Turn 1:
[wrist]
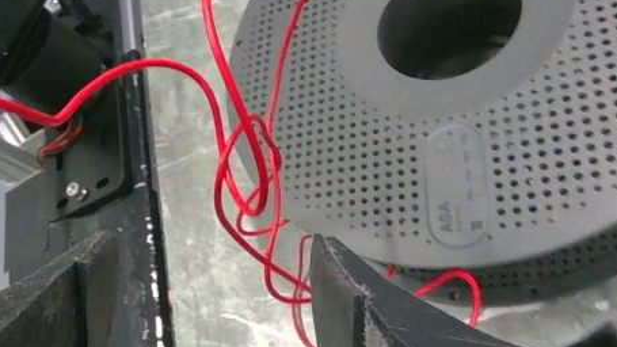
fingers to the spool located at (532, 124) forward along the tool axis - 0.057 m
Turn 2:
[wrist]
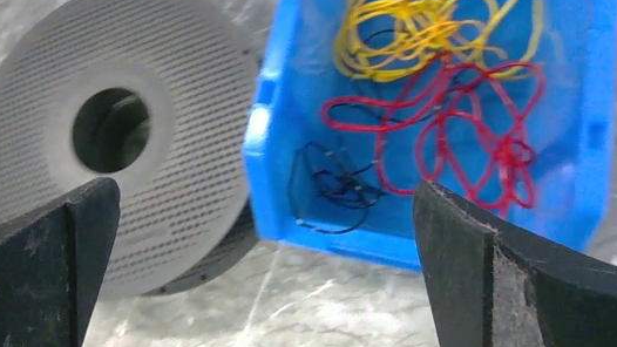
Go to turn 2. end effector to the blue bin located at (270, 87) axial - 0.091 m
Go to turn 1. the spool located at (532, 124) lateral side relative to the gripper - right
